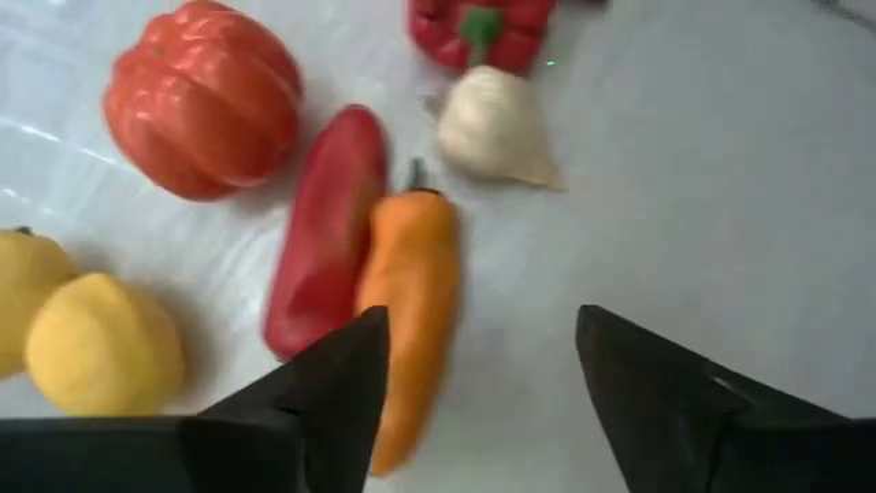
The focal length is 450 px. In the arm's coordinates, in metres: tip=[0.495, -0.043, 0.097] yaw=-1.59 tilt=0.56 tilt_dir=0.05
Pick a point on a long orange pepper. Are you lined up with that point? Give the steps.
Long orange pepper: at (409, 308)
Going straight down, the gripper lands at: (475, 335)
Error right in the image ≈ -0.026 m
Error up in the image ≈ 0.009 m
Image right, in the arm's axes = (cos(yaw), sin(yaw)) = (cos(-1.59), sin(-1.59)) = (-0.019, -1.000)
Image up, in the arm's axes = (-sin(yaw), cos(yaw)) = (1.000, -0.019)
Move = error right · image right + error up · image up = -0.026 · (-0.019, -1.000) + 0.009 · (1.000, -0.019) = (0.009, 0.026) m
Target = tip + move = (0.495, -0.043) + (0.009, 0.026) = (0.504, -0.017) m
Distance to move = √(0.009² + 0.026²) = 0.028 m
Lined up (within 0.02 m)? 0.028 ≥ 0.02, so no
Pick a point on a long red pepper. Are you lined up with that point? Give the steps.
Long red pepper: at (326, 225)
Going straight down, the gripper lands at: (475, 335)
Error right in the image ≈ -0.061 m
Error up in the image ≈ 0.044 m
Image right, in the arm's axes = (cos(yaw), sin(yaw)) = (cos(-1.59), sin(-1.59)) = (-0.019, -1.000)
Image up, in the arm's axes = (-sin(yaw), cos(yaw)) = (1.000, -0.019)
Move = error right · image right + error up · image up = -0.061 · (-0.019, -1.000) + 0.044 · (1.000, -0.019) = (0.045, 0.060) m
Target = tip + move = (0.495, -0.043) + (0.045, 0.060) = (0.540, 0.017) m
Distance to move = √(0.045² + 0.060²) = 0.075 m
Lined up (within 0.02 m)? 0.075 ≥ 0.02, so no
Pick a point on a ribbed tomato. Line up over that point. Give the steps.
Ribbed tomato: at (205, 95)
Going straight down, the gripper lands at: (475, 335)
Error right in the image ≈ -0.097 m
Error up in the image ≈ 0.084 m
Image right, in the arm's axes = (cos(yaw), sin(yaw)) = (cos(-1.59), sin(-1.59)) = (-0.019, -1.000)
Image up, in the arm's axes = (-sin(yaw), cos(yaw)) = (1.000, -0.019)
Move = error right · image right + error up · image up = -0.097 · (-0.019, -1.000) + 0.084 · (1.000, -0.019) = (0.086, 0.095) m
Target = tip + move = (0.495, -0.043) + (0.086, 0.095) = (0.581, 0.052) m
Distance to move = √(0.086² + 0.095²) = 0.128 m
Lined up before moving (within 0.02 m)? 0.128 ≥ 0.02, so no
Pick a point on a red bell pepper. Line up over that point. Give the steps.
Red bell pepper: at (478, 32)
Going straight down, the gripper lands at: (475, 335)
Error right in the image ≈ 0.003 m
Error up in the image ≈ 0.124 m
Image right, in the arm's axes = (cos(yaw), sin(yaw)) = (cos(-1.59), sin(-1.59)) = (-0.019, -1.000)
Image up, in the arm's axes = (-sin(yaw), cos(yaw)) = (1.000, -0.019)
Move = error right · image right + error up · image up = 0.003 · (-0.019, -1.000) + 0.124 · (1.000, -0.019) = (0.124, -0.005) m
Target = tip + move = (0.495, -0.043) + (0.124, -0.005) = (0.619, -0.048) m
Distance to move = √(0.124² + (-0.005)²) = 0.124 m
Lined up before moving (within 0.02 m)? 0.124 ≥ 0.02, so no
